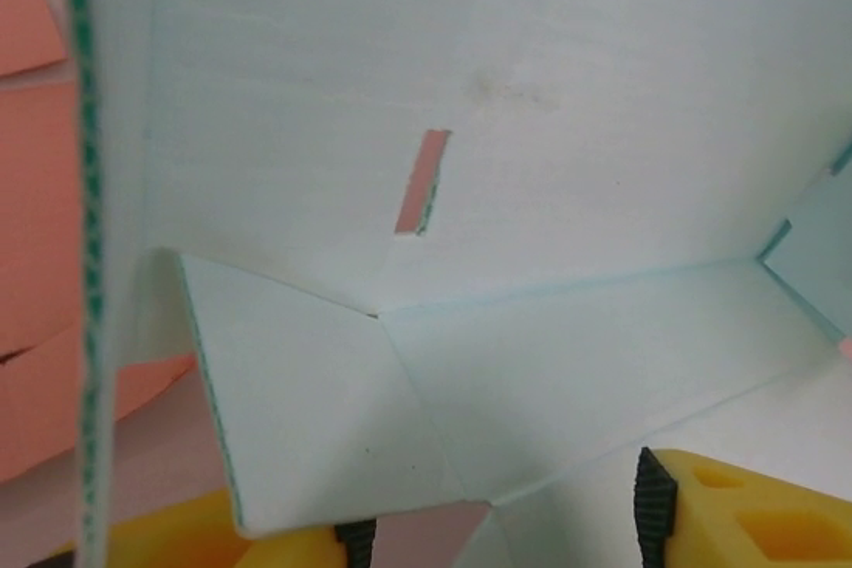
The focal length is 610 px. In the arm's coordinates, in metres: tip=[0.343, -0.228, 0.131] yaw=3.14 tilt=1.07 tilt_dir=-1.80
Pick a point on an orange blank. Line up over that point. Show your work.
Orange blank: at (33, 45)
Going straight down, the gripper lands at: (472, 500)
Offset right in the image ≈ -0.144 m
Offset up in the image ≈ 0.167 m
Image right, in the arm's axes = (cos(yaw), sin(yaw)) = (cos(3.14), sin(3.14)) = (-1.000, 0.002)
Image up, in the arm's axes = (-sin(yaw), cos(yaw)) = (-0.002, -1.000)
Move = offset right * image right + offset up * image up = -0.144 * (-1.000, 0.002) + 0.167 * (-0.002, -1.000) = (0.144, -0.167) m
Target = tip + move = (0.343, -0.228) + (0.144, -0.167) = (0.487, -0.395) m
Length of the move = sqrt(0.144^2 + (-0.167)^2) = 0.221 m
Already lined up (within 0.02 m)? 0.221 >= 0.02, so no
